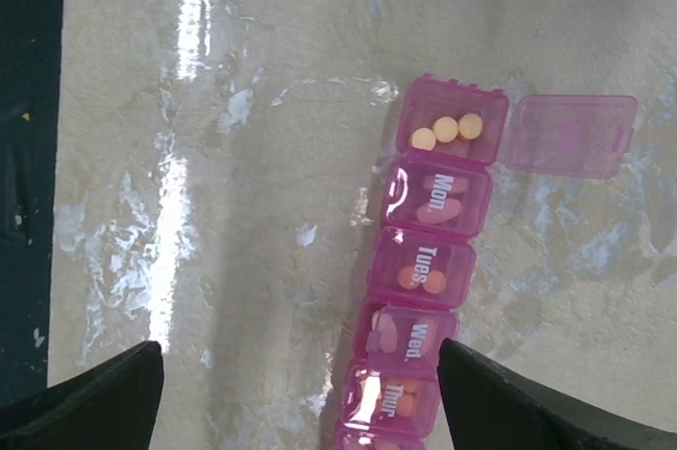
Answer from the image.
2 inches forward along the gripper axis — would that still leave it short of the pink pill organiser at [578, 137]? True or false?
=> true
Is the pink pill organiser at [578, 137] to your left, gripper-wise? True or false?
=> false
